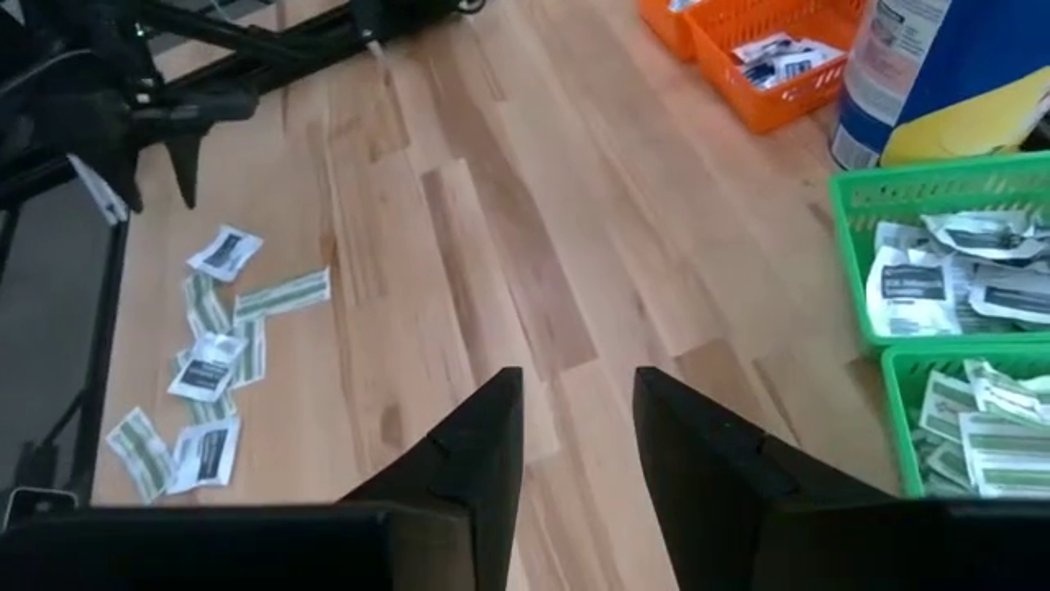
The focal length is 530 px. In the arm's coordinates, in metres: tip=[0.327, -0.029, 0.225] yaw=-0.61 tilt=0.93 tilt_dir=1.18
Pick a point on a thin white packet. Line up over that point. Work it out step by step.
Thin white packet: pixel (909, 289)
Where the gripper would land: (668, 531)
Offset right in the picture ≈ 0.148 m
Offset up in the picture ≈ 0.112 m
Picture right, in the arm's axes = (cos(yaw), sin(yaw)) = (cos(-0.61), sin(-0.61)) = (0.820, -0.573)
Picture up, in the arm's axes = (-sin(yaw), cos(yaw)) = (0.573, 0.820)
Move = offset right · picture right + offset up · picture up = 0.148 · (0.820, -0.573) + 0.112 · (0.573, 0.820) = (0.186, 0.007) m
Target = tip + move = (0.327, -0.029) + (0.186, 0.007) = (0.513, -0.022) m
Distance to move = √(0.186² + 0.007²) = 0.186 m
Lined up before moving (within 0.02 m)? 0.186 ≥ 0.02, so no
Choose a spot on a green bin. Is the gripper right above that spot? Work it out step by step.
Green bin: pixel (996, 181)
Where the gripper would land: (668, 531)
Offset right in the picture ≈ 0.214 m
Offset up in the picture ≈ 0.177 m
Picture right, in the arm's axes = (cos(yaw), sin(yaw)) = (cos(-0.61), sin(-0.61)) = (0.820, -0.573)
Picture up, in the arm's axes = (-sin(yaw), cos(yaw)) = (0.573, 0.820)
Move = offset right · picture right + offset up · picture up = 0.214 · (0.820, -0.573) + 0.177 · (0.573, 0.820) = (0.277, 0.023) m
Target = tip + move = (0.327, -0.029) + (0.277, 0.023) = (0.604, -0.006) m
Distance to move = √(0.277² + 0.023²) = 0.278 m
Lined up (within 0.02 m)? 0.278 ≥ 0.02, so no
